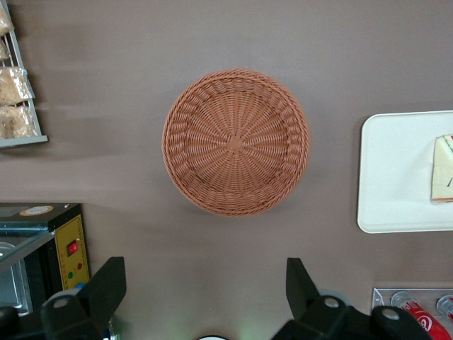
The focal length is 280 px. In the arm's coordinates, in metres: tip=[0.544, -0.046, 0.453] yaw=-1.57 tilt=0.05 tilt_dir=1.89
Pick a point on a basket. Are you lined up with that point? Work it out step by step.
Basket: pixel (235, 142)
Spot straight below the gripper: (232, 160)
Offset right in the picture ~ 0.007 m
Offset up in the picture ~ 0.040 m
Picture right, in the arm's axes = (cos(yaw), sin(yaw)) = (cos(-1.57), sin(-1.57)) = (0.001, -1.000)
Picture up, in the arm's axes = (-sin(yaw), cos(yaw)) = (1.000, 0.001)
Move = offset right * picture right + offset up * picture up = 0.007 * (0.001, -1.000) + 0.040 * (1.000, 0.001) = (0.040, -0.007) m
Target = tip + move = (0.544, -0.046) + (0.040, -0.007) = (0.584, -0.053) m
Distance to move = sqrt(0.040**2 + (-0.007)**2) = 0.041 m
Lined up (within 0.02 m)? 0.041 >= 0.02, so no
